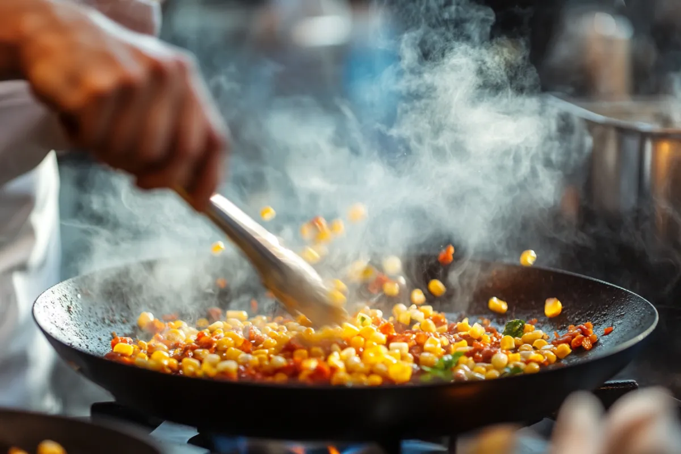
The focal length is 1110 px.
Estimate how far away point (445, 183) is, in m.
0.899
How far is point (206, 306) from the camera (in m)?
0.762
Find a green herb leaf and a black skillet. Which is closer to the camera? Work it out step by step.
Green herb leaf: at (441, 368), depth ~ 61.0 cm
Black skillet: at (338, 408), depth ~ 51.6 cm
Depths: 51.6 < 61.0
Closer to the camera: black skillet
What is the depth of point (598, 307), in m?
0.681
